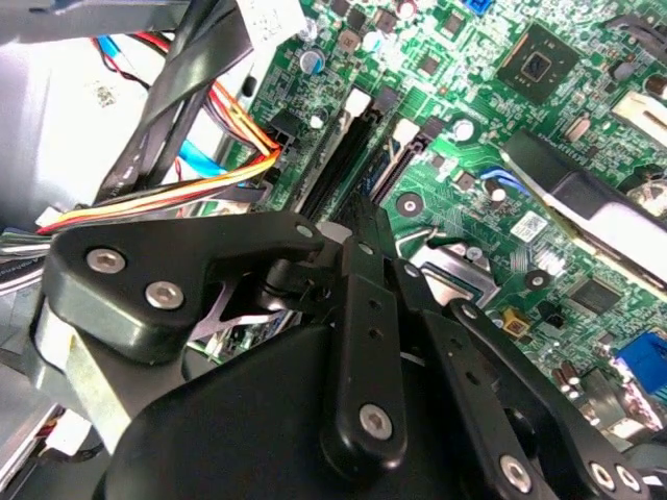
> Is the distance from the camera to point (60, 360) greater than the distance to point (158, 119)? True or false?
False.
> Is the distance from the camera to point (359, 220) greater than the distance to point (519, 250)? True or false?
False.
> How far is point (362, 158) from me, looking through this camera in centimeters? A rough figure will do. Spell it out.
Seventeen centimetres.
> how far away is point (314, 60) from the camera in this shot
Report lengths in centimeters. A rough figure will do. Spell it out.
Fifteen centimetres.
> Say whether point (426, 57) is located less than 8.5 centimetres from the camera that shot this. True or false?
False.
